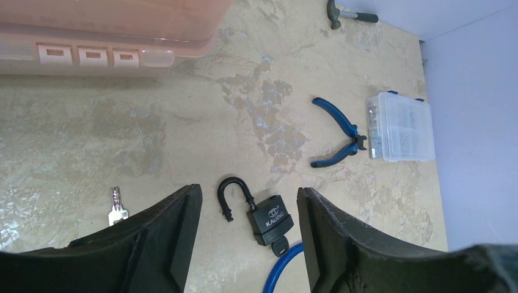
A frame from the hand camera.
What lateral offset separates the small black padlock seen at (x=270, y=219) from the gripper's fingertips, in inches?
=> 0.7 right
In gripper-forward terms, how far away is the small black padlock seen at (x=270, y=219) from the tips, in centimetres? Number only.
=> 8.1
